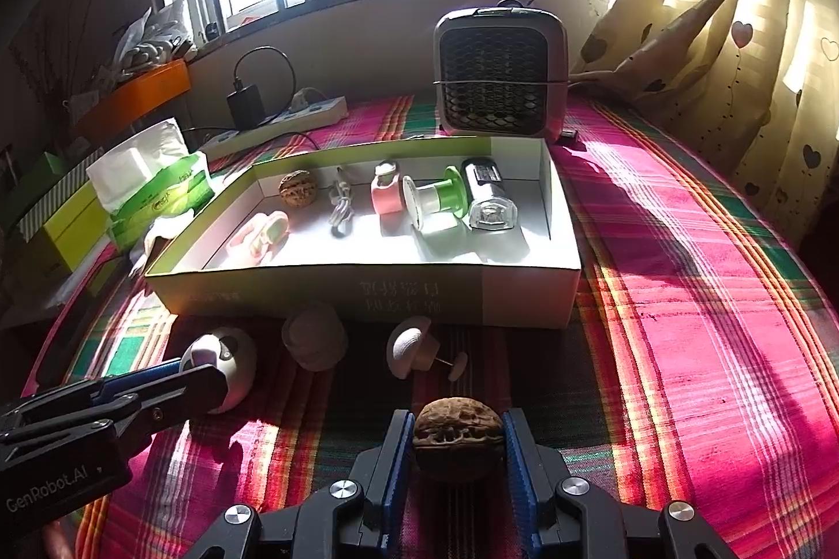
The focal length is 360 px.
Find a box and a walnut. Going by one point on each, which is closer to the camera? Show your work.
Box: pixel (384, 271), depth ≈ 13.6 cm
Walnut: pixel (458, 443), depth ≈ 10.3 cm
Depths: 10.3 < 13.6
Closer: walnut
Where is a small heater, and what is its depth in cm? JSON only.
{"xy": [500, 59], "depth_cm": 22.4}
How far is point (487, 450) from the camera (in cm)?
10.3
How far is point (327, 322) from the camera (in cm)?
14.4
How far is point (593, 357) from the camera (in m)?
0.143
